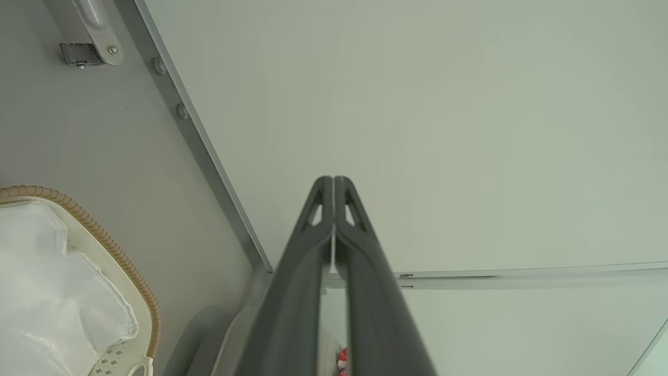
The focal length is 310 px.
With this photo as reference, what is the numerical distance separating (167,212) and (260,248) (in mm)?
308

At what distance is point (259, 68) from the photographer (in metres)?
0.575

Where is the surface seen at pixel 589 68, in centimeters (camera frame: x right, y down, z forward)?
(41.4, -19.4, 48.2)

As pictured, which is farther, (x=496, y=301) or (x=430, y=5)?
(x=496, y=301)

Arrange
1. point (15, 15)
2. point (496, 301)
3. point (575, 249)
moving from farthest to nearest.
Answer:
point (496, 301) > point (575, 249) > point (15, 15)

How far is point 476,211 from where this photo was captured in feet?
2.351

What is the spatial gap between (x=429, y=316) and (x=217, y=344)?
64.2 cm

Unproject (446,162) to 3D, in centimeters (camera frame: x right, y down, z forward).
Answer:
(23.7, -5.4, 64.9)

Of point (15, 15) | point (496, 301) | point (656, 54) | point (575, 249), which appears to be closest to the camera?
point (15, 15)

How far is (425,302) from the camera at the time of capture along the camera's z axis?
0.955 m

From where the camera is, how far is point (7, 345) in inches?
12.90

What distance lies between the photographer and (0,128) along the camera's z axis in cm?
37.3

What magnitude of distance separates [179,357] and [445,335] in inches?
31.84

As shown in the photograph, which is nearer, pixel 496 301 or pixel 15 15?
pixel 15 15

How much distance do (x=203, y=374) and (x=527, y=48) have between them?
2.745ft

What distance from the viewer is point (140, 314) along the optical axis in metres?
0.430

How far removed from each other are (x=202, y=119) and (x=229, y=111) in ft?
0.232

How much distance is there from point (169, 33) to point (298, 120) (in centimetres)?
29.6

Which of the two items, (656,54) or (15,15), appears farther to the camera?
(656,54)

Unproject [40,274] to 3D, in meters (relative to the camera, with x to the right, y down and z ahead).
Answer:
(-0.357, 0.107, 0.356)

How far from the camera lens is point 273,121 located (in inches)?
25.28

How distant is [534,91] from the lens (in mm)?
523

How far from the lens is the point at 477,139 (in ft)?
1.979
